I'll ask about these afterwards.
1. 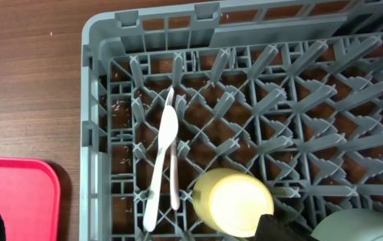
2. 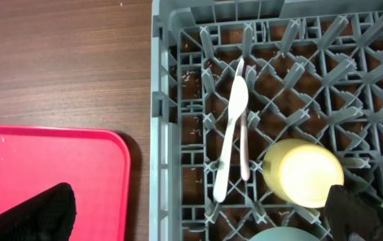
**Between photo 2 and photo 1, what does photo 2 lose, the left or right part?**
right

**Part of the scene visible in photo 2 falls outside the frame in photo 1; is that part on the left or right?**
left

